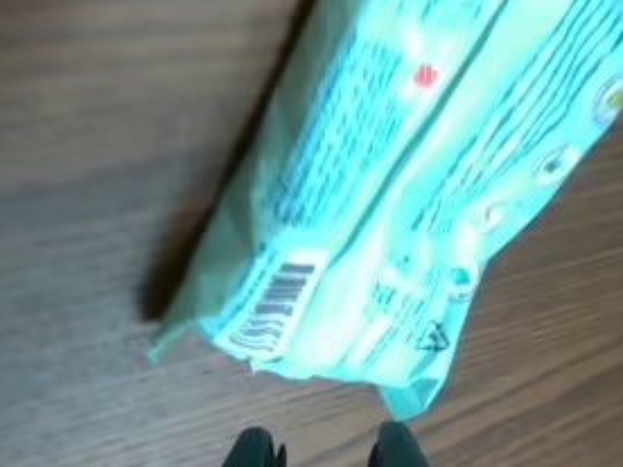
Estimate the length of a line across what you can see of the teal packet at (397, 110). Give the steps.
Real size ≈ 7.0 cm
Edge pixels: (277, 58), (563, 182)
Size in the image = √((563 - 277)² + (182 - 58)²) = 312 px
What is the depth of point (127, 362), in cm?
17.3
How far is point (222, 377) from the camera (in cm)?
18.5
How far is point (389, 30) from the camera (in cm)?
13.8
